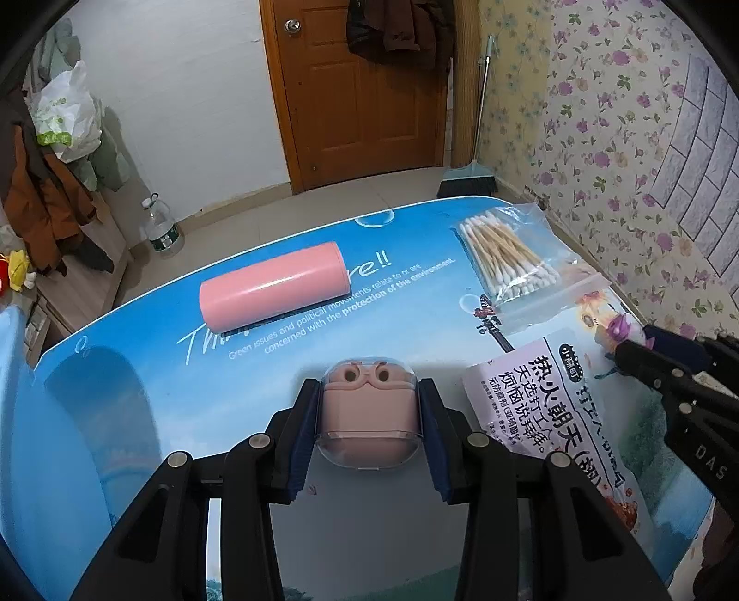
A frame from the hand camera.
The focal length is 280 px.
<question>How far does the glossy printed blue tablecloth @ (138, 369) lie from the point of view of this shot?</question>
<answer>About 5.7 inches</answer>
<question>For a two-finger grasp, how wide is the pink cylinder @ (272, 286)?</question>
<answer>About 1.3 inches</answer>
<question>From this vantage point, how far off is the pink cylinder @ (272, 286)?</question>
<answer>About 5.9 inches</answer>
